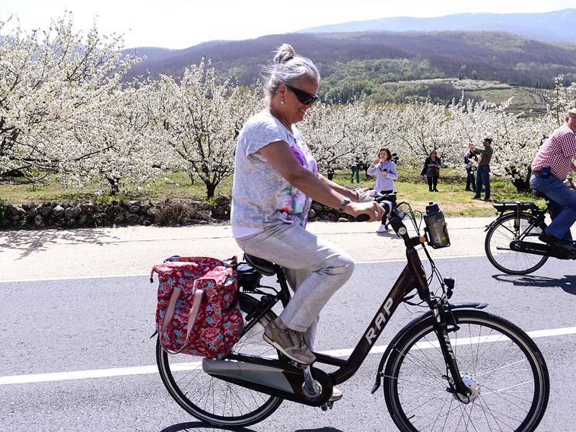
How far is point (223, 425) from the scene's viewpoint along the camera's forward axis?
3.39 meters

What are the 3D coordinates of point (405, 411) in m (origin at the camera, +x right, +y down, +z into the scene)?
(0.73, 1.21, 3.29)

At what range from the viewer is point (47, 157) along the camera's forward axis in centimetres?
1174

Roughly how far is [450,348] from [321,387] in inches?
31.0

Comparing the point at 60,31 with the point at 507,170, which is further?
the point at 507,170

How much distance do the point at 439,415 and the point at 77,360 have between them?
9.20ft

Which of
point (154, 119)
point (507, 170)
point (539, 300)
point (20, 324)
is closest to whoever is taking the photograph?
point (20, 324)

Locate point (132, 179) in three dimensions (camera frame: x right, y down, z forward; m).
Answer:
(-4.46, -1.06, 15.06)

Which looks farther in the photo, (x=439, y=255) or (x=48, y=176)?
(x=48, y=176)

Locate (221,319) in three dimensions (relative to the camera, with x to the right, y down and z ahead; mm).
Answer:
(-381, 587, 3004)

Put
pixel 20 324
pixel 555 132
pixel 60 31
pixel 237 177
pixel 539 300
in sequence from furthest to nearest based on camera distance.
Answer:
pixel 60 31, pixel 555 132, pixel 539 300, pixel 20 324, pixel 237 177

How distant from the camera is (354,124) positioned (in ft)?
99.6

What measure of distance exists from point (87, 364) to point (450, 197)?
16.6 m

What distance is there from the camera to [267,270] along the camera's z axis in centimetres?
309

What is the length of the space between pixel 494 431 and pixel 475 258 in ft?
16.7

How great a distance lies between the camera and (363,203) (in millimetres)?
2887

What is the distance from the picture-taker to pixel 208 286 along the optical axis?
9.60 feet

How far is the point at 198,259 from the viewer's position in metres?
3.12

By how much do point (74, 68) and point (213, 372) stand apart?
37.4 ft

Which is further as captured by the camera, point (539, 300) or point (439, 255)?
point (439, 255)

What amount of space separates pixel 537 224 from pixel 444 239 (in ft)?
16.0

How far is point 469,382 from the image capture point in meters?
3.13

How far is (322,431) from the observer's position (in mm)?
3331
